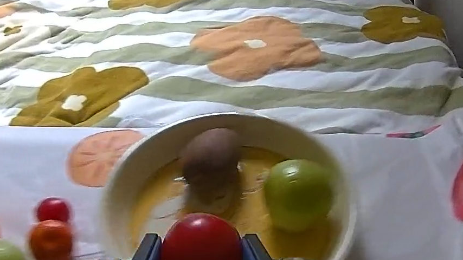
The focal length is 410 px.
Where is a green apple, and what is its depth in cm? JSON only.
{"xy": [298, 194], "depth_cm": 28.3}
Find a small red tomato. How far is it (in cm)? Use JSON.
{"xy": [53, 209], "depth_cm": 33.0}
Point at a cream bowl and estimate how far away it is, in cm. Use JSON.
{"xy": [347, 227], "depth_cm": 27.7}
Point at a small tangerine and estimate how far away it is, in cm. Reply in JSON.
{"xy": [51, 243], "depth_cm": 29.6}
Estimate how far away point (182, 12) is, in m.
1.055
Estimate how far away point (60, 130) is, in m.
0.445
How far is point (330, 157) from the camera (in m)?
0.327
